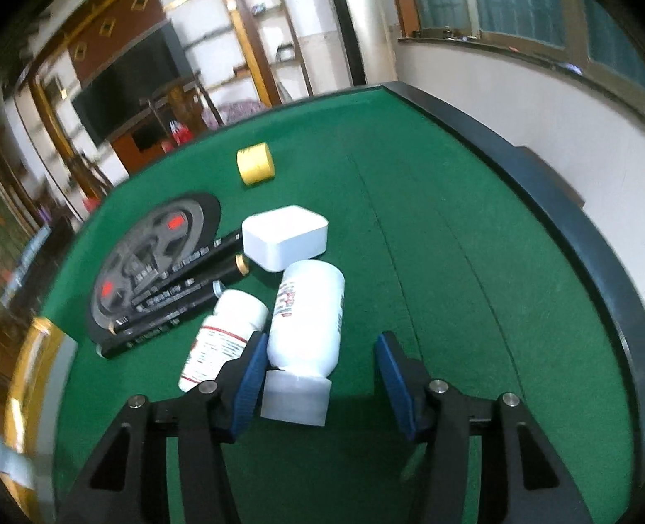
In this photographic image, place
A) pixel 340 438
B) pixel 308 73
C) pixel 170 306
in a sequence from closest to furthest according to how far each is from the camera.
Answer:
pixel 340 438
pixel 170 306
pixel 308 73

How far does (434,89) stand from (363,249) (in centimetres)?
165.8

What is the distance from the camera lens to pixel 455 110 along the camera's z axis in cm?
30.2

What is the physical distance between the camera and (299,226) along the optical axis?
0.511ft

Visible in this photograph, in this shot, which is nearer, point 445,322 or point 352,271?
point 445,322

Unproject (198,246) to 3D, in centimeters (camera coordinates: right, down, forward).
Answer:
(-11.8, -1.5, 22.4)

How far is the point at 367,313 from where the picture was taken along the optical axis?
0.142 meters

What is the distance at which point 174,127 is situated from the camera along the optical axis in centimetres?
175.2

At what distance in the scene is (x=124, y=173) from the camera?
1.950 m

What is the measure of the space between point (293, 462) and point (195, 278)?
0.465ft

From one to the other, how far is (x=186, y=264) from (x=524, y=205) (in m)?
0.290

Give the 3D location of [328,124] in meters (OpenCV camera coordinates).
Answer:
(0.009, -0.212, 0.355)

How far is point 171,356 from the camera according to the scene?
0.496 feet

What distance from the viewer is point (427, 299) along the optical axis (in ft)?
0.452

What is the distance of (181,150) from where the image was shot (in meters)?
0.527

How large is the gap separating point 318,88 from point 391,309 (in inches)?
86.84

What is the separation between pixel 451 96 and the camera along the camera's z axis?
1.104 m

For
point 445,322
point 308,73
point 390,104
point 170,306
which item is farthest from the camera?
point 308,73

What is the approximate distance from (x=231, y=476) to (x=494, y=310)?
17.2cm

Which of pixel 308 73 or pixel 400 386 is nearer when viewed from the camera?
pixel 400 386

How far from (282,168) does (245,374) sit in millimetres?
252

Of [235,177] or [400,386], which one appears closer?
[400,386]

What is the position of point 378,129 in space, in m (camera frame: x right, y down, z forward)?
(0.074, -0.179, 0.305)
